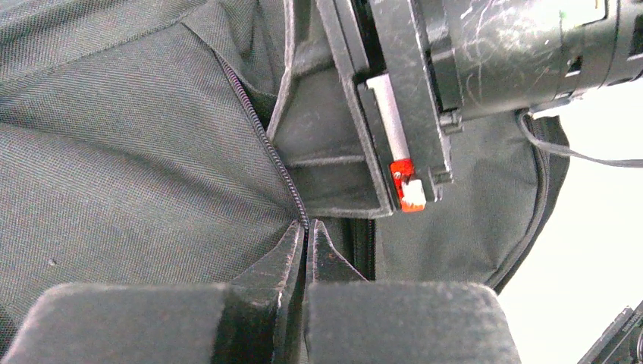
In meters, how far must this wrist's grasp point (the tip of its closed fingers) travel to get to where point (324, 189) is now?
0.019

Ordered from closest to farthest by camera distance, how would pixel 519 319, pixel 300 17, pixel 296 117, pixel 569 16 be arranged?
pixel 569 16 < pixel 300 17 < pixel 296 117 < pixel 519 319

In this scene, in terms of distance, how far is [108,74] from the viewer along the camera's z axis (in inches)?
6.26

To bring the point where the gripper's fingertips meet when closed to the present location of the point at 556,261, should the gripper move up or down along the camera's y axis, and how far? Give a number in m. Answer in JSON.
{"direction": "down", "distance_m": 0.064}

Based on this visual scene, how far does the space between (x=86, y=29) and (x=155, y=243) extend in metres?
0.114

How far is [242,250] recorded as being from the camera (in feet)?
0.512

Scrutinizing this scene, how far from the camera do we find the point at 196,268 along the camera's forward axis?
15.2 cm

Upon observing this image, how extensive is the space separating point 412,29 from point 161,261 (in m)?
0.140

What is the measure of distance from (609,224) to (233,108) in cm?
43.9

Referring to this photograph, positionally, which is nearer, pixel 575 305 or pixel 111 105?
pixel 111 105

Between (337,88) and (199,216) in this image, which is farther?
(199,216)

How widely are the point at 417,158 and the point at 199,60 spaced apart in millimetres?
127

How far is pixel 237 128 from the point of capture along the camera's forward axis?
0.520 ft

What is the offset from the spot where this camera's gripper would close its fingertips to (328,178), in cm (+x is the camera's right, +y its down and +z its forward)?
(0.9, -2.2, -0.3)

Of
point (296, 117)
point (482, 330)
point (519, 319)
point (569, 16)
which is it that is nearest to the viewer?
point (482, 330)

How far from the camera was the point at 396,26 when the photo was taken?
0.089 meters

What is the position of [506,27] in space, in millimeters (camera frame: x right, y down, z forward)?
(50, -44, 89)

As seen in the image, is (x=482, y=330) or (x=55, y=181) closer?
(x=482, y=330)

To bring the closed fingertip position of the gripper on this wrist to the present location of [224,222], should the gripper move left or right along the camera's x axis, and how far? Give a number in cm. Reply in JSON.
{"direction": "left", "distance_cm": 4.0}

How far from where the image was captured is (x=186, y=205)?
15.3 cm

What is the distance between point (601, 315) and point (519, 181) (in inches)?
10.05

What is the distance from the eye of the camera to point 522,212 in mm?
249

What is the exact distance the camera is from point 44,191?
0.143 meters

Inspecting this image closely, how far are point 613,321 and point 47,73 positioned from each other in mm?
561

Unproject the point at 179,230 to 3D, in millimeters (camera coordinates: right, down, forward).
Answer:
(-67, 21, 150)

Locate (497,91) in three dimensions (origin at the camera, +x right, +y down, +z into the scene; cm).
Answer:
(5.3, -2.9, 9.9)

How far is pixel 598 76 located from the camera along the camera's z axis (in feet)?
0.302
